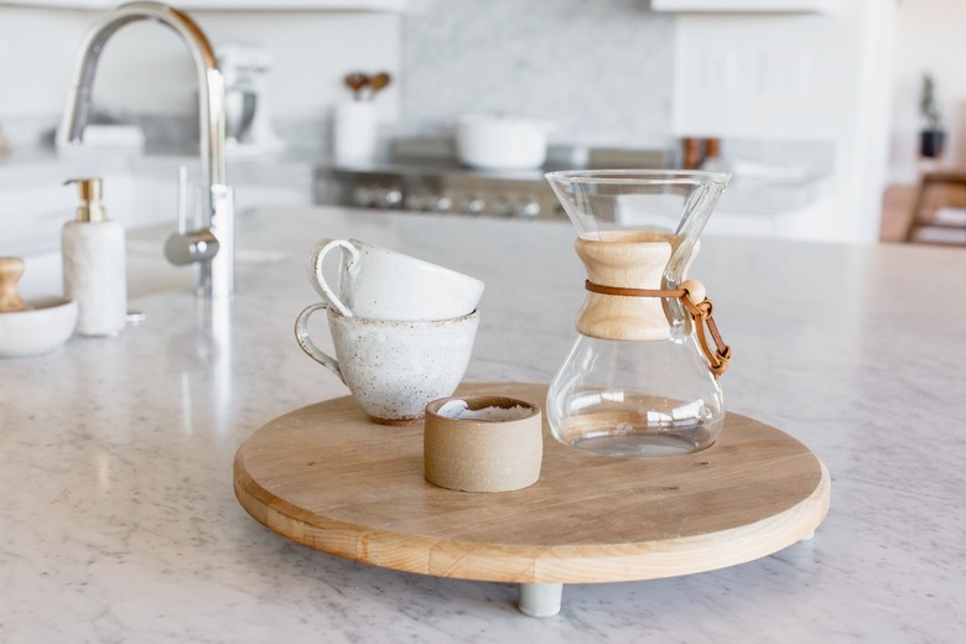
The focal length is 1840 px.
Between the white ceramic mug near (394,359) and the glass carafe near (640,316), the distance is 0.20 metres.
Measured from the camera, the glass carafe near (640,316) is 1.40 metres away.
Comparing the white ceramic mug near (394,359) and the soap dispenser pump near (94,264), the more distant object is the soap dispenser pump.
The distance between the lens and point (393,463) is 1.37 metres.
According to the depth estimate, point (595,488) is 1.32 metres from the camera.
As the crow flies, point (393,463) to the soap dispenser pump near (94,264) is 0.68 metres.
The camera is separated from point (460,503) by 1.29 metres.
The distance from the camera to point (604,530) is 1.25 metres.
